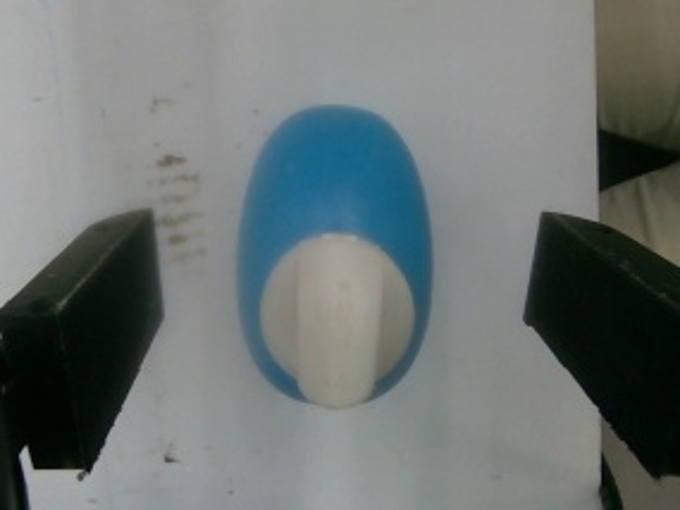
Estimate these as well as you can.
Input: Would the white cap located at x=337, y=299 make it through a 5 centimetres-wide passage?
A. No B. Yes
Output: B. Yes
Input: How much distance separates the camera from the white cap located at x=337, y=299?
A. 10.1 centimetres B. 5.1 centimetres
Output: A. 10.1 centimetres
